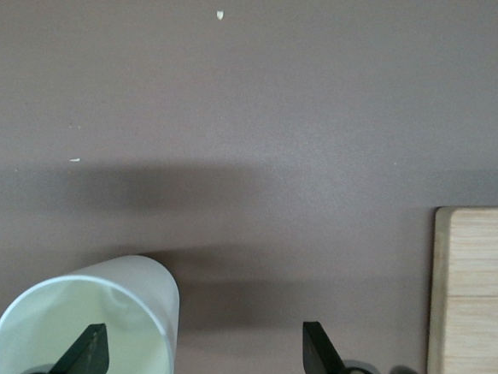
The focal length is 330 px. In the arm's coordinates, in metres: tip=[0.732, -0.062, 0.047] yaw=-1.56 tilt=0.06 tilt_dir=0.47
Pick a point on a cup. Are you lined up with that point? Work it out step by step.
Cup: pixel (128, 293)
Going straight down, the gripper lands at: (211, 294)
Gap right in the image ~ -0.028 m
Gap up in the image ~ 0.027 m
Image right, in the arm's axes = (cos(yaw), sin(yaw)) = (cos(-1.56), sin(-1.56)) = (0.011, -1.000)
Image up, in the arm's axes = (-sin(yaw), cos(yaw)) = (1.000, 0.011)
Move = gap right * image right + gap up * image up = -0.028 * (0.011, -1.000) + 0.027 * (1.000, 0.011) = (0.027, 0.028) m
Goal = tip + move = (0.732, -0.062) + (0.027, 0.028) = (0.759, -0.034) m
Length of the move = sqrt(0.027**2 + 0.028**2) = 0.039 m
Lined up (within 0.02 m)? 0.039 >= 0.02, so no
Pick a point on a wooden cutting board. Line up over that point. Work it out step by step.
Wooden cutting board: pixel (462, 350)
Going straight down, the gripper lands at: (211, 294)
Gap right in the image ~ 0.153 m
Gap up in the image ~ -0.033 m
Image right, in the arm's axes = (cos(yaw), sin(yaw)) = (cos(-1.56), sin(-1.56)) = (0.011, -1.000)
Image up, in the arm's axes = (-sin(yaw), cos(yaw)) = (1.000, 0.011)
Move = gap right * image right + gap up * image up = 0.153 * (0.011, -1.000) + (-0.033) * (1.000, 0.011) = (-0.031, -0.153) m
Goal = tip + move = (0.732, -0.062) + (-0.031, -0.153) = (0.701, -0.215) m
Length of the move = sqrt((-0.031)**2 + (-0.153)**2) = 0.156 m
Already lined up (within 0.02 m)? 0.156 >= 0.02, so no
